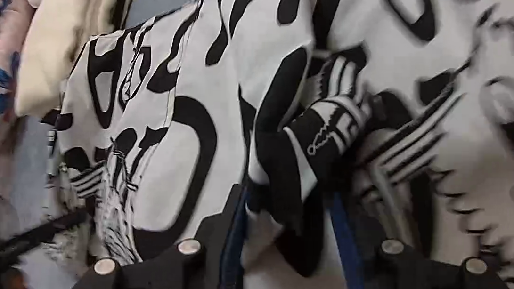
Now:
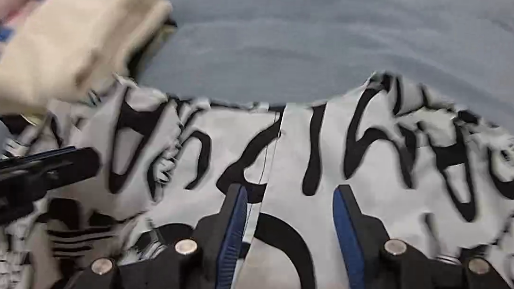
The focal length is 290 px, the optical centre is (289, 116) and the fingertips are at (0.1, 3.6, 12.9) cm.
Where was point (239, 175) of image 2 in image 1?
[164, 69]
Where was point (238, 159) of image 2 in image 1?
[168, 56]
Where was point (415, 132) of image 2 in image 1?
out of view
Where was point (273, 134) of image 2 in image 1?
[192, 20]
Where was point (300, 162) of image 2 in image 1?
[211, 37]
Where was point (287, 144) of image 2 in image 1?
[202, 24]
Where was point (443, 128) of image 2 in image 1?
out of view
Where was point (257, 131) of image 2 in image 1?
[180, 24]
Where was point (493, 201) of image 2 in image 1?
[457, 10]
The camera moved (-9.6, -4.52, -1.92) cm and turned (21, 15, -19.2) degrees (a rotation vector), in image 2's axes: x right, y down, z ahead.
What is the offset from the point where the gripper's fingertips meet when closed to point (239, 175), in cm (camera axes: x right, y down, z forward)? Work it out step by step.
Match in image 1: (164, 69)
Lens distortion: noticeable, but triangulation still works here
Without the rotation = (164, 69) rotated by (-21, -15, 19.2) degrees = (73, 118)
Shift in x = 73 − 239 = -166 px
Pixels from centre = 73 − 289 = -216 px
Depth = (focal length × move right − pixels from centre × move ahead) ÷ shift = (290 × (-9.6) − (-216) × (-1.92)) ÷ (-166) = (-2784 − 414.72) ÷ (-166) = -3198.72 ÷ (-166) = 19.3 cm
Right of the camera ≈ -3.5 cm
Down from the camera ≈ 4.0 cm
From the fingertips = (right, down, depth) − fingertips = (-3.5, 4.0, 19.3) − (0.1, 3.6, 12.9) = (-3.6, 0.4, 6.4) cm
Is that point where the fingertips would close? no
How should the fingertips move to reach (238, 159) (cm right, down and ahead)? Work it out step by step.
Match in image 1: (168, 56)
Lens distortion: noticeable, but triangulation still works here
Without the rotation = (168, 56) rotated by (-21, -15, 19.2) degrees = (86, 107)
Shift in x = 86 − 238 = -152 px
Pixels from centre = 86 − 289 = -203 px
Depth = (focal length × move right − pixels from centre × move ahead) ÷ shift = (290 × (-9.6) − (-203) × (-1.92)) ÷ (-152) = (-2784 − 389.76) ÷ (-152) = -3173.76 ÷ (-152) = 20.9 cm
Right of the camera ≈ -3.8 cm
Down from the camera ≈ 3.2 cm
From the fingertips = (right, down, depth) − fingertips = (-3.8, 3.2, 20.9) − (0.1, 3.6, 12.9) = (-3.9, -0.4, 8.0) cm
Is that point where the fingertips would close? no
